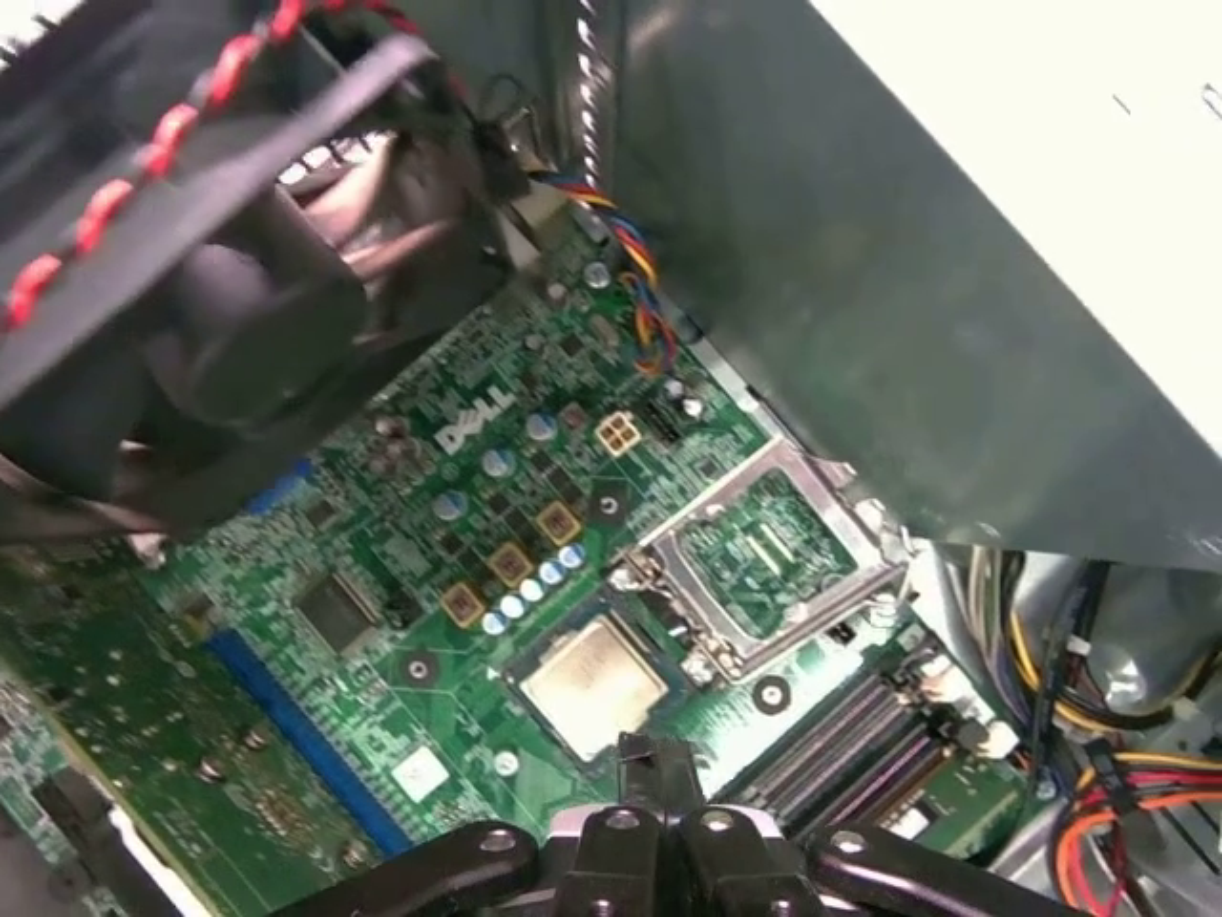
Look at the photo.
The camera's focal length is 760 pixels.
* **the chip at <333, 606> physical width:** 2.2cm
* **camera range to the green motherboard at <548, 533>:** 22.8cm
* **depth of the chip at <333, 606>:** 22.6cm
